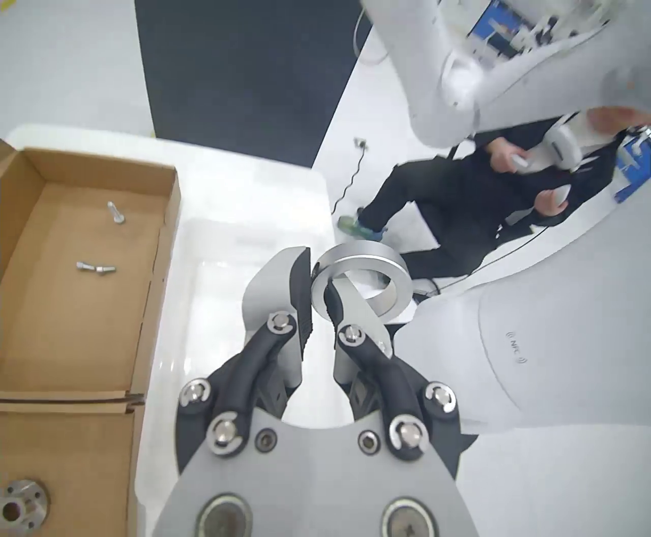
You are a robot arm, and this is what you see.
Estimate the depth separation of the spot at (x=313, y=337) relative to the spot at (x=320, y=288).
27 centimetres.
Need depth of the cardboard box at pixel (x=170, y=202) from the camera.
34 centimetres.
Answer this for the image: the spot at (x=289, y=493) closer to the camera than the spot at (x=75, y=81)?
Yes.
